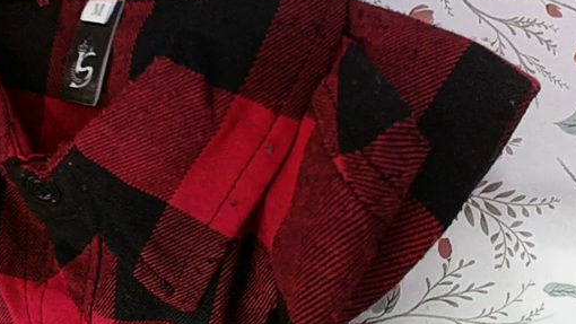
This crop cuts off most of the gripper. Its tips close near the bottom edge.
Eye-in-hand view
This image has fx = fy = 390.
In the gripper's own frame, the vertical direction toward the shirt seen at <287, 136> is up.
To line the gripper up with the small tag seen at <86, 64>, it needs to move 7 cm left.
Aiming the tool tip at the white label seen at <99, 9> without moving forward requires 7 cm left and 7 cm up.
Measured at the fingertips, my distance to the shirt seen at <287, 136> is 5 cm.
